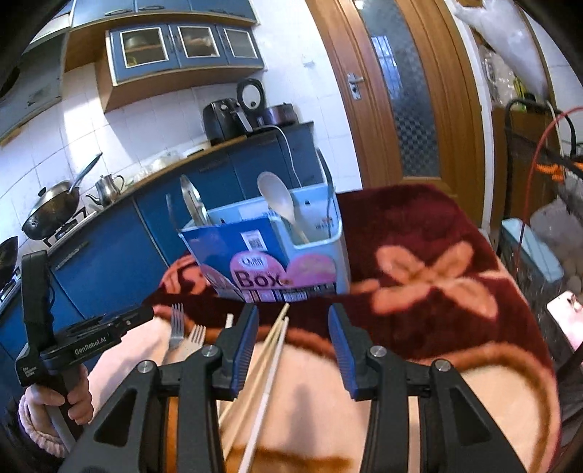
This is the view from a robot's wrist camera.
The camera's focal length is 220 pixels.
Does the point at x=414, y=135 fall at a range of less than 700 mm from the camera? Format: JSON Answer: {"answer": false}
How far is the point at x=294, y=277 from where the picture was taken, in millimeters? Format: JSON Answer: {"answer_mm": 236}
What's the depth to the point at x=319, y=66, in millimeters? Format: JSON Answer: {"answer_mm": 1065}
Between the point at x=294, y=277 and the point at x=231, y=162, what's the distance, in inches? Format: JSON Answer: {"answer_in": 33.3}
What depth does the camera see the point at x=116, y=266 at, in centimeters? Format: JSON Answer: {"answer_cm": 56.8}
